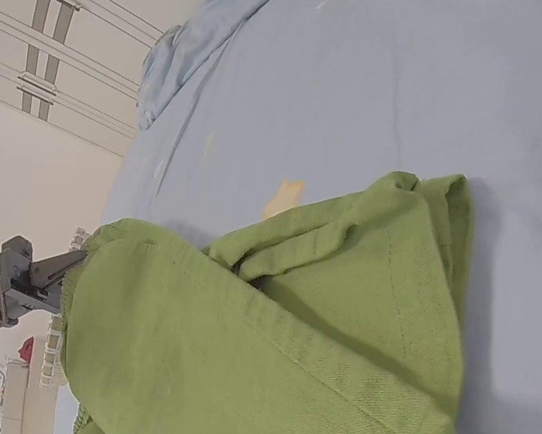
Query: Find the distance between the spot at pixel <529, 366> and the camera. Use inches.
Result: From the viewpoint of this photo, the spot at pixel <529, 366> is 2.7 inches away.
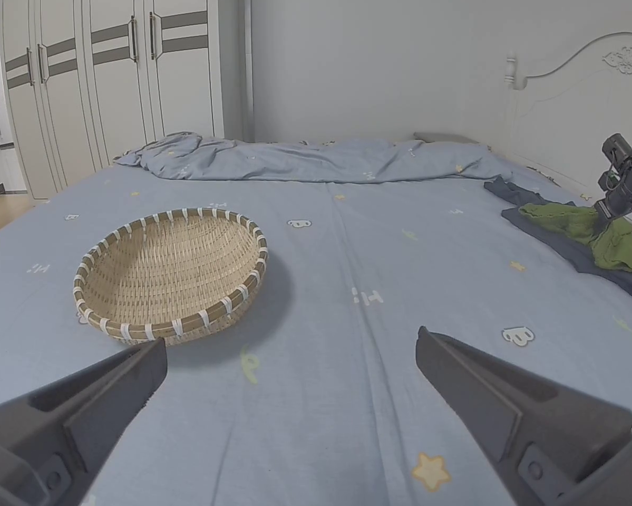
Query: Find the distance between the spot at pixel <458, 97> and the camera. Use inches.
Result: From the viewpoint of this photo, the spot at pixel <458, 97> is 65.8 inches away.
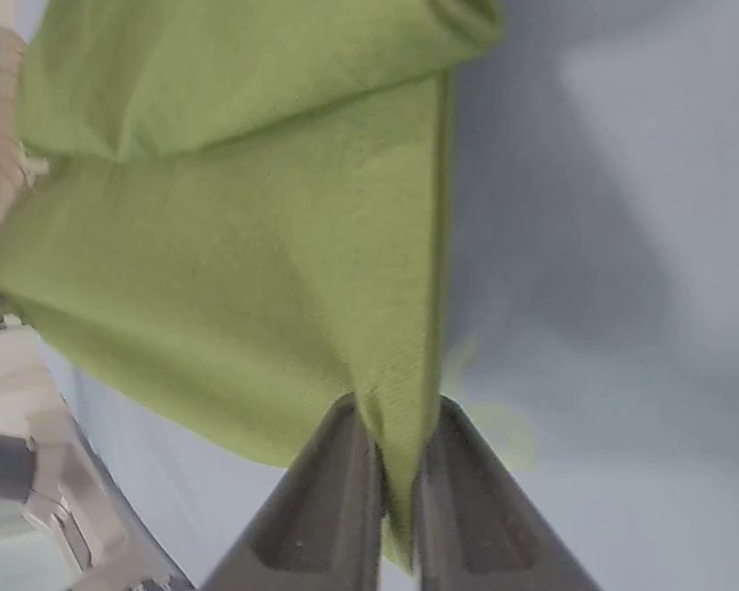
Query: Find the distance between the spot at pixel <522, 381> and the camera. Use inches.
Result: From the viewpoint of this photo, the spot at pixel <522, 381> is 4.0 inches away.
